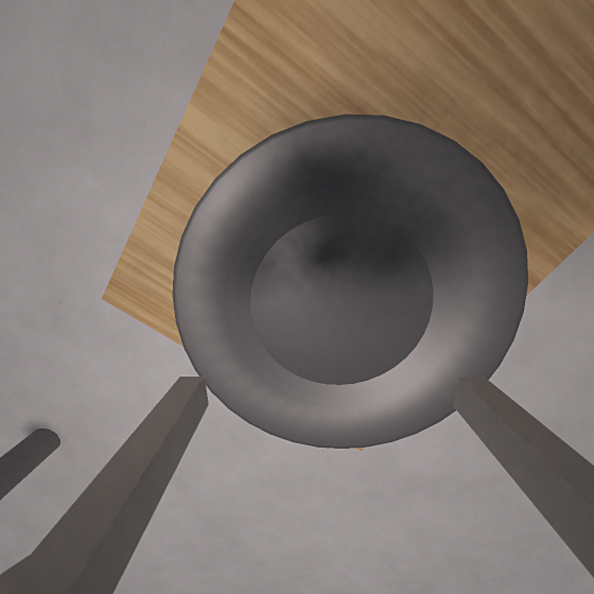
Nearer to camera: the plate at (349, 280), or the cylinder at (25, 458)?
The plate

How far does point (569, 65) lie from the point of view of this shot (centimetres)?
14.5 cm

Depth to point (40, 453), please. (in centimetres)
24.0 cm

Is point (182, 326) less than 50 cm from the camera?
Yes

How far back from point (350, 206) is point (434, 370) along the optical axis (centimetres)?
3.1 cm

i need the depth for point (153, 171)
(in centimetres)
17.5 cm

Less than 47 cm between the lens and point (354, 329)?
Yes

how far the plate at (349, 280) from point (354, 329)
(in centimetres)
4.2 cm

